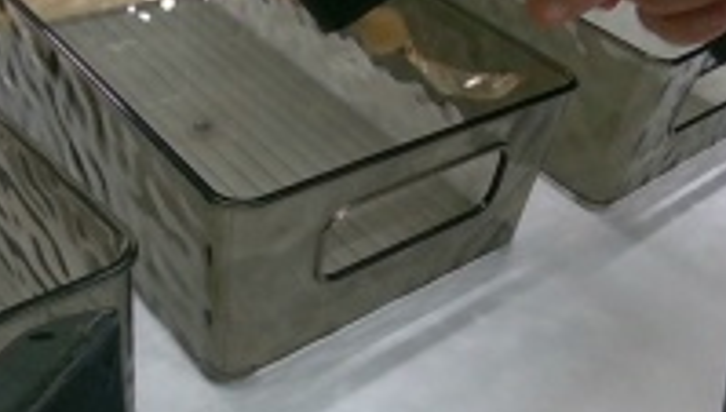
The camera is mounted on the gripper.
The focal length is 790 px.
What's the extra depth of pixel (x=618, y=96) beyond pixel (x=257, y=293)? About 0.099 metres.
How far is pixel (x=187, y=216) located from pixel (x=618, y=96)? About 0.196 metres.
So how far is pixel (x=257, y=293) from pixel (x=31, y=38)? About 0.122 metres.
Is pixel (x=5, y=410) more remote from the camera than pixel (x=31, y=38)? Nope.
